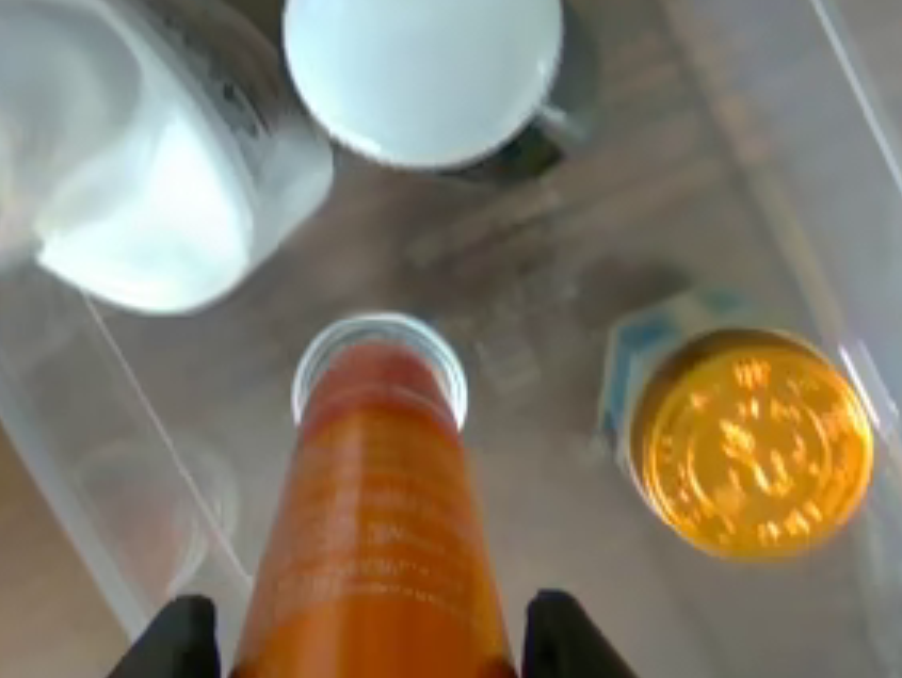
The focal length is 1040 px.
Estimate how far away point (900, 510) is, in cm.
23.4
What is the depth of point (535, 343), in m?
0.23
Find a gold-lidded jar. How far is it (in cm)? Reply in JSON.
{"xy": [734, 410], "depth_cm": 17.8}
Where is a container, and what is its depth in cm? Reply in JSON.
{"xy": [810, 171], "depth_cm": 22.3}
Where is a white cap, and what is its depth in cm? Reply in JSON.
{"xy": [427, 14], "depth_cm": 10.9}
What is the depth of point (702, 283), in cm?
22.9
